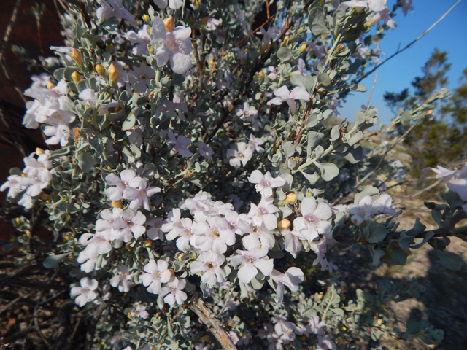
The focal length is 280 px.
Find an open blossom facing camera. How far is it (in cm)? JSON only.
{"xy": [171, 44], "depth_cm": 11.7}
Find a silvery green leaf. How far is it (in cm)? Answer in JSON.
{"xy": [317, 22], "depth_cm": 11.8}
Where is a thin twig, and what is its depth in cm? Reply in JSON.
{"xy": [390, 149], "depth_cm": 17.3}
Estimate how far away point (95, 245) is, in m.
0.151
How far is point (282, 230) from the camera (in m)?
0.118
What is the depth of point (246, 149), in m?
0.195
